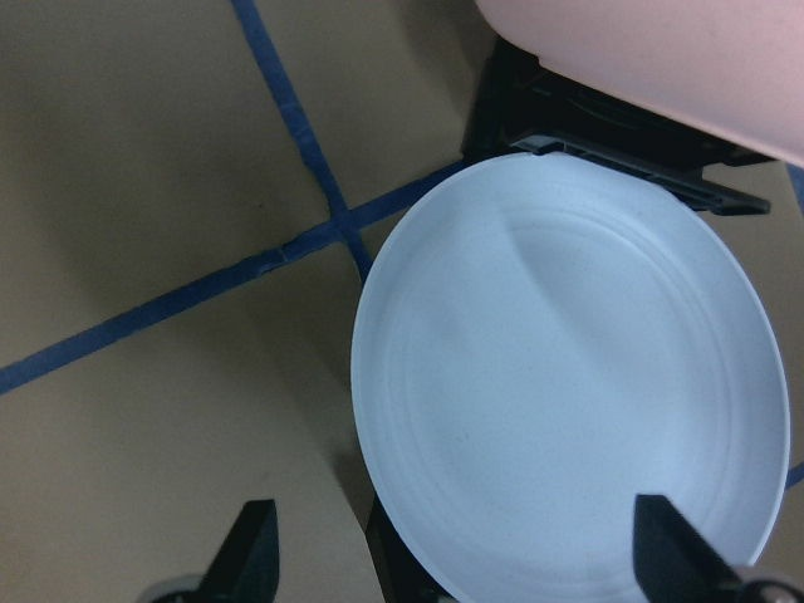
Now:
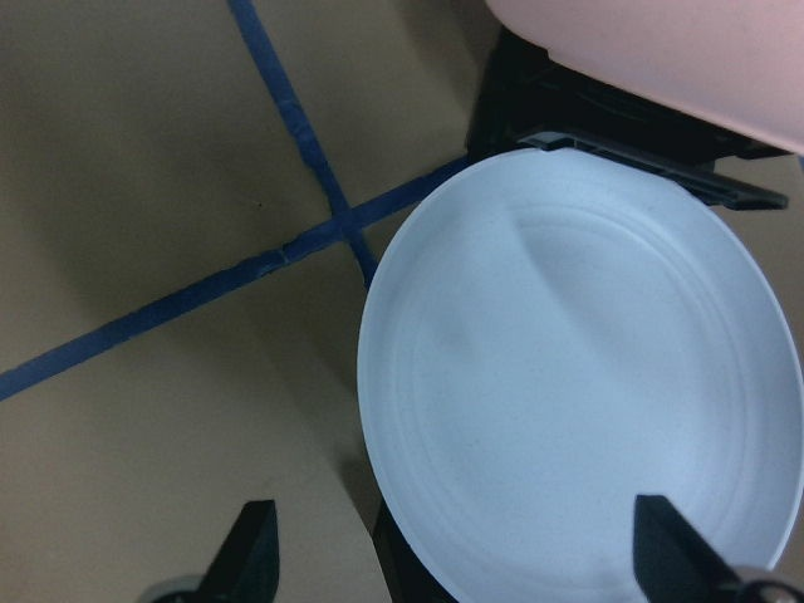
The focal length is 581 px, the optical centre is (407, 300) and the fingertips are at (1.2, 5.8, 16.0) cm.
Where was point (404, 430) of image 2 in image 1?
[392, 426]
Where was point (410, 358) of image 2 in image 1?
[398, 357]
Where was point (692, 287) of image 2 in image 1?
[680, 290]
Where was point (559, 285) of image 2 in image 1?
[550, 287]
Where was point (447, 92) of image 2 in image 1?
[444, 97]
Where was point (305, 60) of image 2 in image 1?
[308, 65]
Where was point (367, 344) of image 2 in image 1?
[361, 341]
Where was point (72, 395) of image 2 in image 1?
[76, 387]
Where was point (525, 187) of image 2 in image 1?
[518, 191]
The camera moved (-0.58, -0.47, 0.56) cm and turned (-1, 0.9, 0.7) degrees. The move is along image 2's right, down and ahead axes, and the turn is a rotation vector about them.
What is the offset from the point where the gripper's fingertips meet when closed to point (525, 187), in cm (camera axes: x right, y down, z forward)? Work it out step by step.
Same point in image 1: (518, 191)
Lens distortion: small
With the camera's turn undone = (518, 191) rotated by (1, -0.9, -0.7) degrees = (508, 179)
Shift in x = 508 - 525 = -17 px
Pixels from centre = 508 - 407 = 101 px
Depth = (focal length · move right - pixels from centre · move ahead) / shift = (581 · (-0.58) - 101 · 0.56) / (-17) = (-336.98 - 56.56) / (-17) = -393.54 / (-17) = 23.1 cm
Right of the camera = (x - centre x) · depth / focal length = (525 - 407) · 23.1 / 581 = 4.7 cm
Down from the camera = (y - centre y) · depth / focal length = (187 - 300) · 23.1 / 581 = -4.5 cm
From the fingertips = (right, down, depth) - fingertips = (4.7, -4.5, 23.1) - (1.2, 5.8, 16.0) = (3.5, -10.3, 7.1) cm
Between the fingers? no
